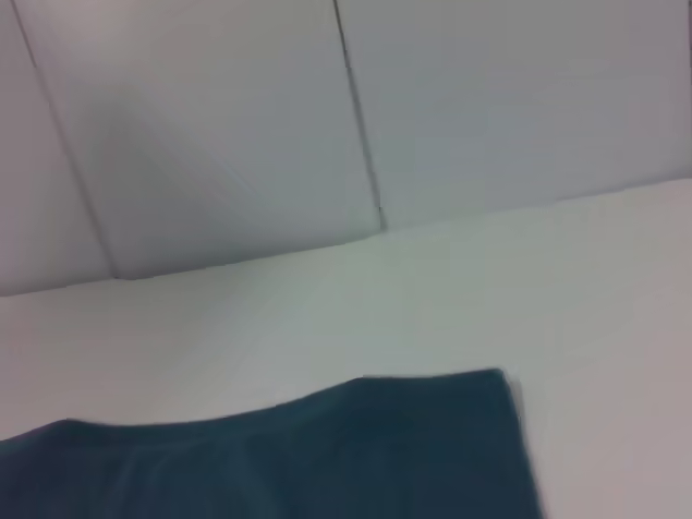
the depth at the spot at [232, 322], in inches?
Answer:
Somewhere near 28.5 in.
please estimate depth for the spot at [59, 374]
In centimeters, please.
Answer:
It's roughly 69.1 cm from the lens.
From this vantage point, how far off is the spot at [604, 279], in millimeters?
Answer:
Depth: 634 mm.
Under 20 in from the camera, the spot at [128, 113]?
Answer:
nope
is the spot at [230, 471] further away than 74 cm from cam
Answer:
nope
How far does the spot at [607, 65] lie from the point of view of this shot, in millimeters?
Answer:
It's 740 mm away.
